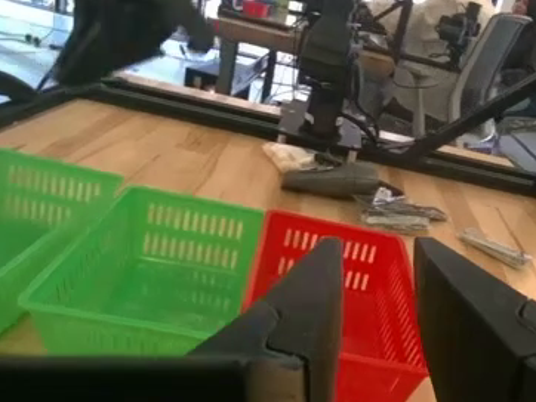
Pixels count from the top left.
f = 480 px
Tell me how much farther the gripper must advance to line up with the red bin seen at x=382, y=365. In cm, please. 11 centimetres
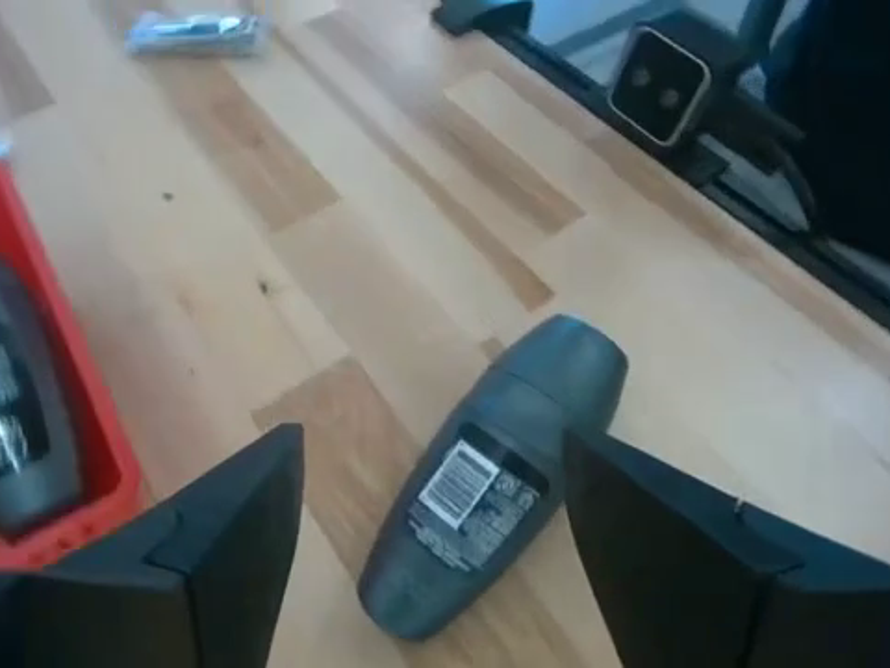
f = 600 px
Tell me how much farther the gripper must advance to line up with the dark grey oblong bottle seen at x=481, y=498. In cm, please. 6 centimetres
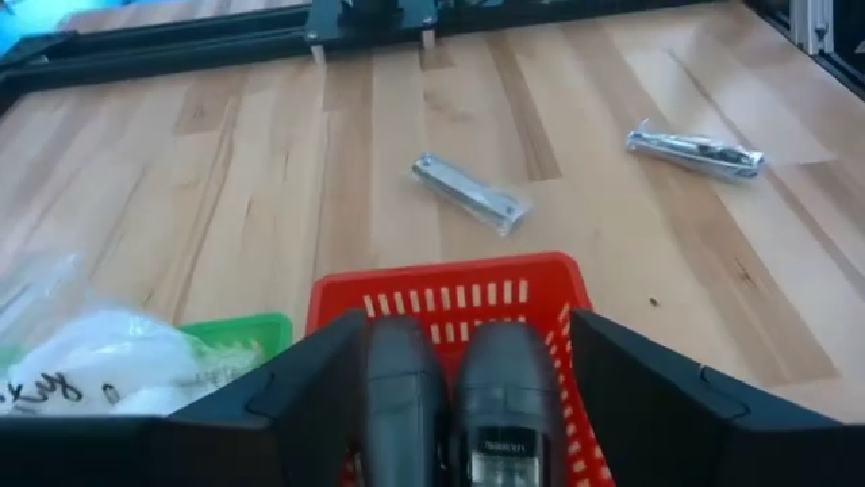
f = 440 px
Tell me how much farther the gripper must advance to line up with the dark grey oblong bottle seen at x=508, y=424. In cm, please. 3 centimetres
